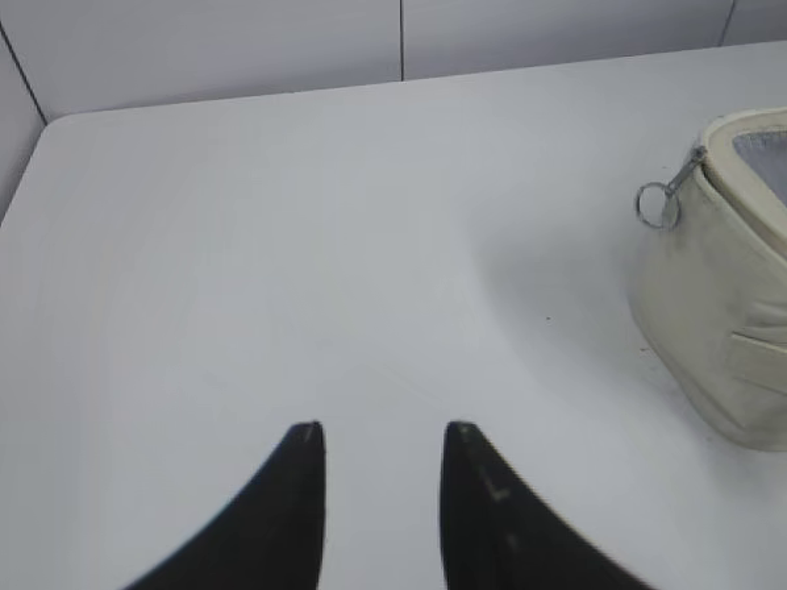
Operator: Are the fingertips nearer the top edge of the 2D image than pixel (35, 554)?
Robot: yes
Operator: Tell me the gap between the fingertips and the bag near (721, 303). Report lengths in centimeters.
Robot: about 29.9 centimeters
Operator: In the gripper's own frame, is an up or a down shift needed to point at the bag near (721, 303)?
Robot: down
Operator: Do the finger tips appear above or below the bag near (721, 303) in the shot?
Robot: below
